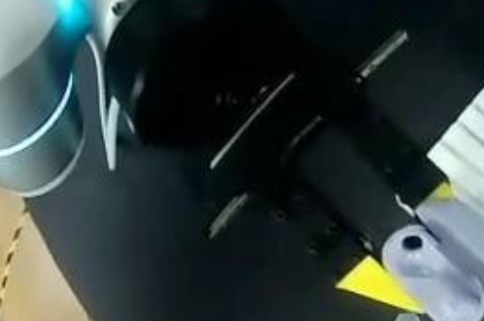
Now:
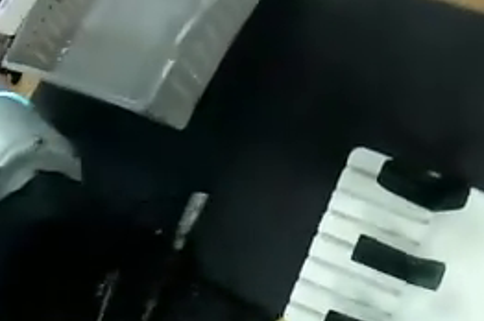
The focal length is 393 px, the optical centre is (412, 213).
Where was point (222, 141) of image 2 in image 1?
[380, 10]
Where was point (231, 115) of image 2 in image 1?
out of view
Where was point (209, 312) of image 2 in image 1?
[381, 144]
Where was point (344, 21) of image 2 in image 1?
out of view
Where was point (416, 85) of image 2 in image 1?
out of view
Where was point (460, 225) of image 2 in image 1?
out of view
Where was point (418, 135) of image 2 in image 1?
out of view
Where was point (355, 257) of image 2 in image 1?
out of view
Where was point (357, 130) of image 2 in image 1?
out of view
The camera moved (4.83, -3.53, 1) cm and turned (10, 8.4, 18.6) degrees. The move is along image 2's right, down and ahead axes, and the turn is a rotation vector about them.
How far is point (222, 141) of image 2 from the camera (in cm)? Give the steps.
Match in image 1: (380, 10)
Lens distortion: too large to triangulate
Depth: about 32.3 cm
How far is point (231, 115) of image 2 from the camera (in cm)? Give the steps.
Match in image 1: out of view, so can't triangulate
Depth: about 32.8 cm
